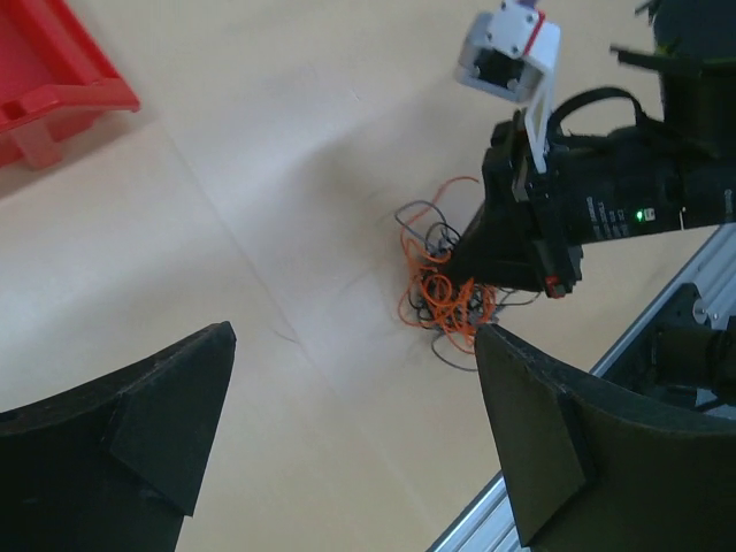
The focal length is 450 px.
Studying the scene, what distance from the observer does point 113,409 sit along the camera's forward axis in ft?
0.269

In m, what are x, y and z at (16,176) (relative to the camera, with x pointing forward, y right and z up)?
(0.241, -0.192, 0.057)

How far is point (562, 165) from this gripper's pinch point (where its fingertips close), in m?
0.165

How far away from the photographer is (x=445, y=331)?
366 millimetres

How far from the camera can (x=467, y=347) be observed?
1.242 feet

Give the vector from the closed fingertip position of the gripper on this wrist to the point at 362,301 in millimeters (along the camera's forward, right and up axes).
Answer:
(186, 0, 2)

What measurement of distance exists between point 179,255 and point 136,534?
21.2 cm

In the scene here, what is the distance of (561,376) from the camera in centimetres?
9.5

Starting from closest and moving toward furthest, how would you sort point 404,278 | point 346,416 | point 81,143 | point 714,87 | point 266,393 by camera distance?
point 714,87
point 81,143
point 266,393
point 346,416
point 404,278

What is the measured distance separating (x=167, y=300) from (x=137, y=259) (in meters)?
0.030

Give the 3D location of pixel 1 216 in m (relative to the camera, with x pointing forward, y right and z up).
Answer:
(0.238, -0.198, 0.035)

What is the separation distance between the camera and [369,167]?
0.341 meters

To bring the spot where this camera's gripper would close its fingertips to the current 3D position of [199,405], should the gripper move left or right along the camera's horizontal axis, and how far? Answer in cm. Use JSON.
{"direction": "left", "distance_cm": 4.1}

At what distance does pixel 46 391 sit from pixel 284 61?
0.253 metres

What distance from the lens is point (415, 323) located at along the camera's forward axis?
0.356 metres

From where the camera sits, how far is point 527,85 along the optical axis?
0.720 feet

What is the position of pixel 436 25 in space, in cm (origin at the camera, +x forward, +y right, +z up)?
(37.3, 5.4, 21.4)

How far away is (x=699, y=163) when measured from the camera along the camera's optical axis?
8.42 inches

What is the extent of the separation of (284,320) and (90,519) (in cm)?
23.3

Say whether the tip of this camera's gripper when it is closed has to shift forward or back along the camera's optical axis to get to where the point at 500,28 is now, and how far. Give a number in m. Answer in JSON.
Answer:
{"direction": "forward", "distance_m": 0.061}

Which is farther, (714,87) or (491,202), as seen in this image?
(491,202)

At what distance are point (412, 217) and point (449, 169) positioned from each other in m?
0.057

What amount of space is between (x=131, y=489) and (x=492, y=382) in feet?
0.312

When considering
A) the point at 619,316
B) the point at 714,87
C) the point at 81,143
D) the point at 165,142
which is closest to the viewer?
the point at 714,87

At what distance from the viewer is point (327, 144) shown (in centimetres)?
32.5

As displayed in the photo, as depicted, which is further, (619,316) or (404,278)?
(619,316)

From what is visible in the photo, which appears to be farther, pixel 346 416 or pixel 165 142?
pixel 346 416
